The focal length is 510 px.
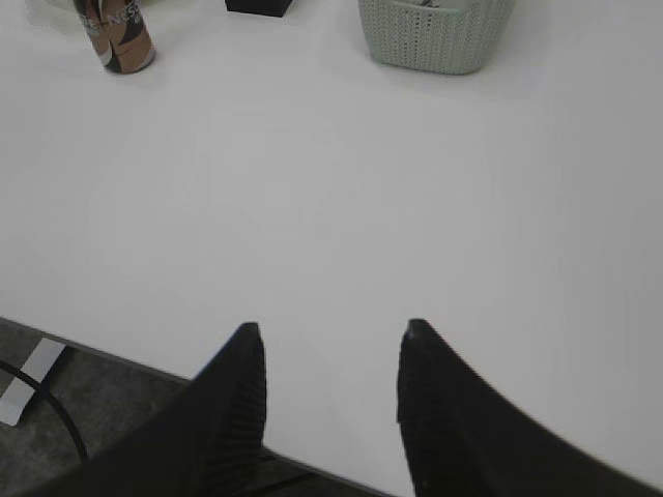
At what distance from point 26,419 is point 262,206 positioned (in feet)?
3.20

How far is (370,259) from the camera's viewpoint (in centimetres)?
39.4

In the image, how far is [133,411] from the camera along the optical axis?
1.09m

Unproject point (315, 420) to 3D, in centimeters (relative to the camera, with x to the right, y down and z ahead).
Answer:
(-1.2, 12.3, 32.5)

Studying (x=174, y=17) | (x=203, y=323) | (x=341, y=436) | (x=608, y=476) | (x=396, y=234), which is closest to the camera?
(x=608, y=476)

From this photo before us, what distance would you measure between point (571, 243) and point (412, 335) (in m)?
0.33

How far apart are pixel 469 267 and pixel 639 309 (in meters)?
0.12

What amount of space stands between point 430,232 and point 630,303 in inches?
5.80

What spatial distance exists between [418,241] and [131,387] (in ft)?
3.08

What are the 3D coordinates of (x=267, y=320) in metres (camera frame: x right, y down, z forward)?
(-0.048, 0.067, 0.369)

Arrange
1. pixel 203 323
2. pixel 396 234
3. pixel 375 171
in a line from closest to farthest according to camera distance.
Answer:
pixel 203 323 → pixel 396 234 → pixel 375 171

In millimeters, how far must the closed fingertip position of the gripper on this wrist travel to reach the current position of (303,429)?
227

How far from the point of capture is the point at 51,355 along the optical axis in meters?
1.15

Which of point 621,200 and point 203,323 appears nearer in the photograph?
point 203,323

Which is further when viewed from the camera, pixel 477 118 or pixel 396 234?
pixel 477 118

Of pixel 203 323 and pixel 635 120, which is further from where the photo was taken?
pixel 635 120

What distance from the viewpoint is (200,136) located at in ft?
1.60

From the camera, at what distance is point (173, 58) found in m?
0.56

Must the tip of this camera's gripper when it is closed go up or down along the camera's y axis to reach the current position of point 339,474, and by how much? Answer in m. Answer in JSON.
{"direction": "down", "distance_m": 0.122}

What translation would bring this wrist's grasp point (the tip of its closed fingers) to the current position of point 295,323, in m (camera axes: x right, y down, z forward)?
(-0.026, 0.043, 0.245)

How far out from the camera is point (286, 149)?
1.544 ft

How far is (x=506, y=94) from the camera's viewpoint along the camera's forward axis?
49.7cm

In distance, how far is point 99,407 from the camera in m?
1.09

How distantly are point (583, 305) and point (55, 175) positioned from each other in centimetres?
45.5

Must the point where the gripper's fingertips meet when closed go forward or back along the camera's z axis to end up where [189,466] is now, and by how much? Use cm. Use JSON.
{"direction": "back", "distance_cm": 5.7}

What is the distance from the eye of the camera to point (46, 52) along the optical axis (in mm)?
585

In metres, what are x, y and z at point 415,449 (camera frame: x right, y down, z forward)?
(0.017, 0.045, 0.103)
